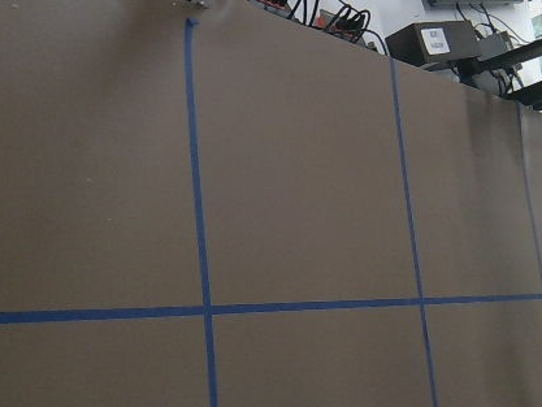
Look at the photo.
Looking through the camera, the spot at (x=515, y=143) is about 1223 mm away.
Looking through the camera, the spot at (x=385, y=142) is about 945 mm away.
Looking through the camera, the spot at (x=285, y=135) is about 805 mm away.
Looking through the camera, the spot at (x=42, y=373) is about 540 mm away.
Looking through the camera, the spot at (x=86, y=139) is about 616 mm away.
Looking through the camera, the spot at (x=178, y=389) is about 623 mm away.
